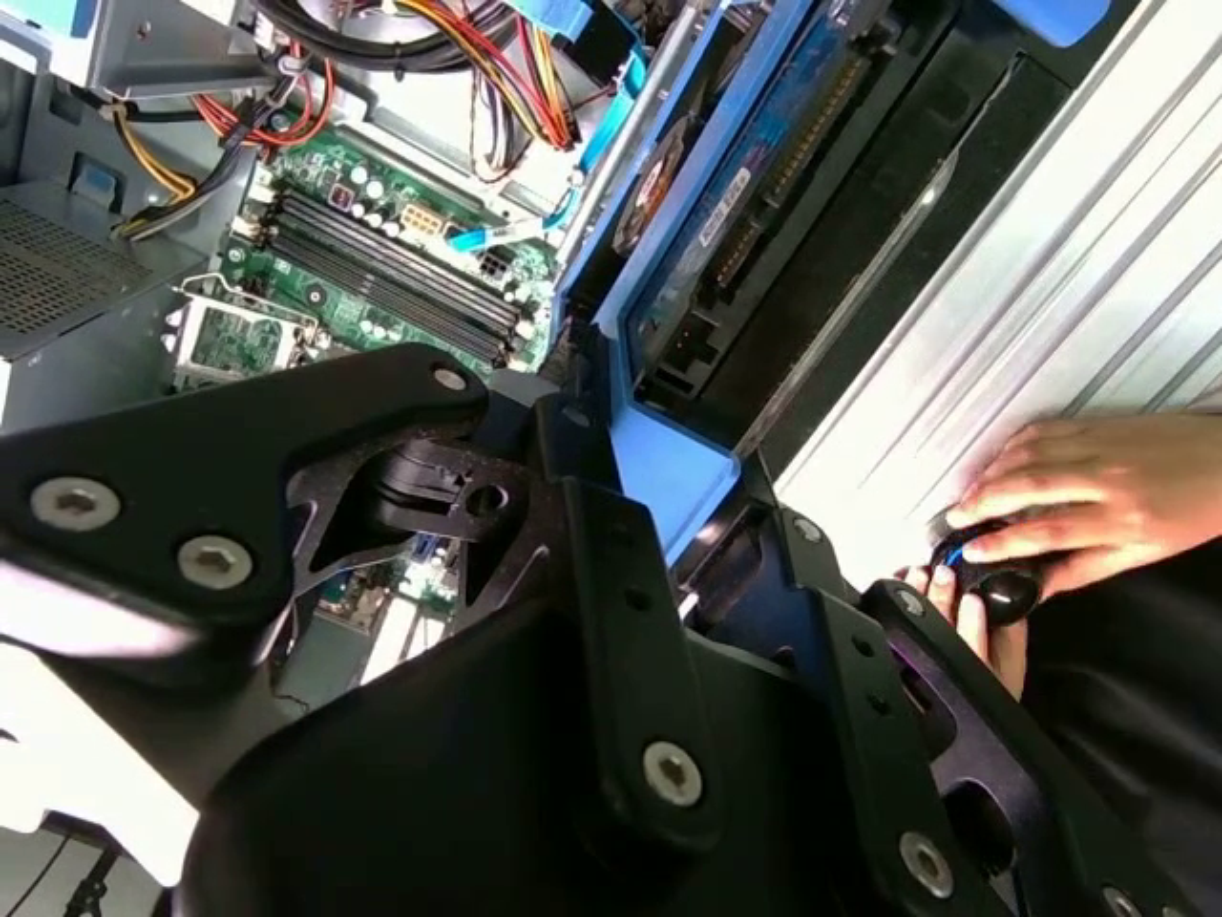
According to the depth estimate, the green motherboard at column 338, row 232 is 38.0 cm from the camera.
